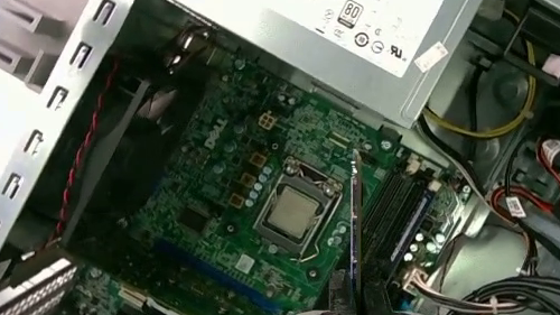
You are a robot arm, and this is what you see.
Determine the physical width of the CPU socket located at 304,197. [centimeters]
4.8 centimeters
